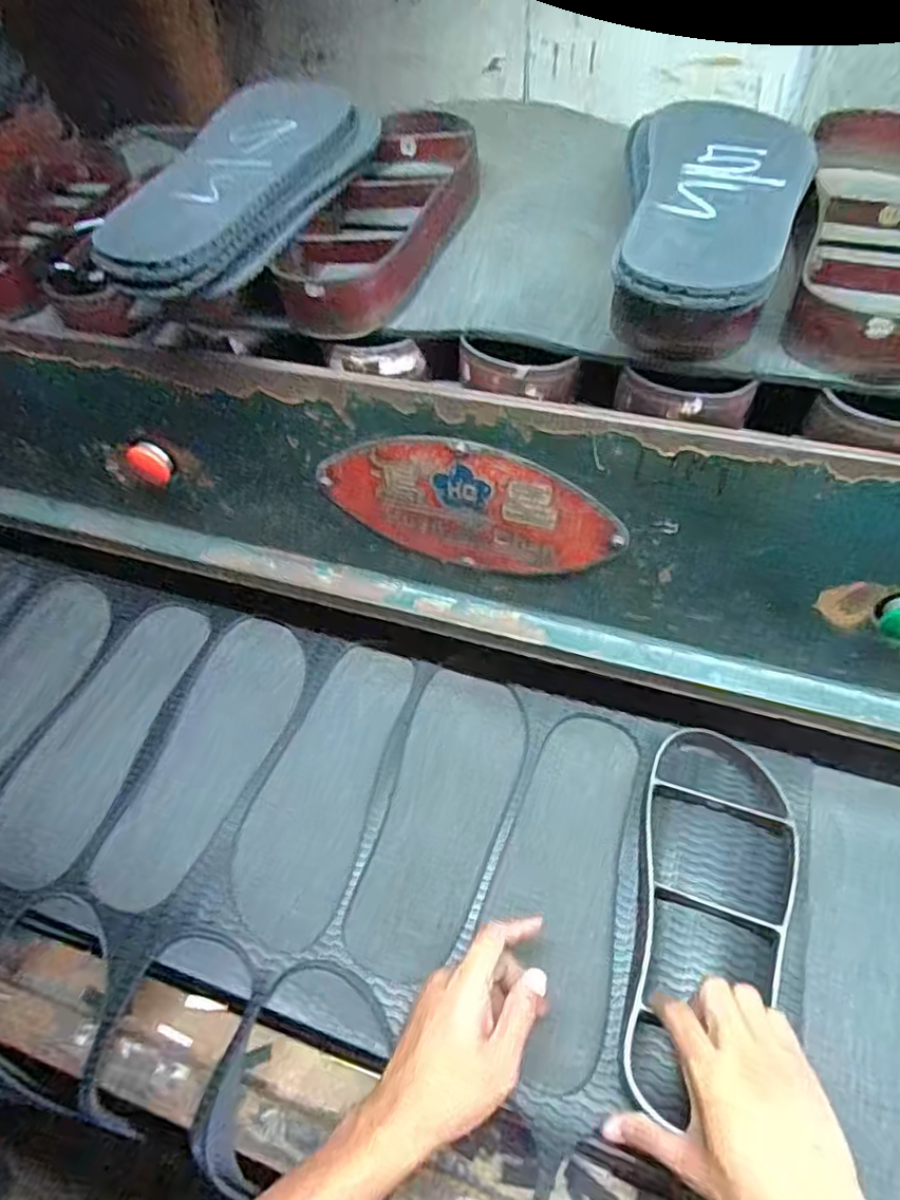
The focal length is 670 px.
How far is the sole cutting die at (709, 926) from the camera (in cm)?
50.6
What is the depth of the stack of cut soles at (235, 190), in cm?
45.8
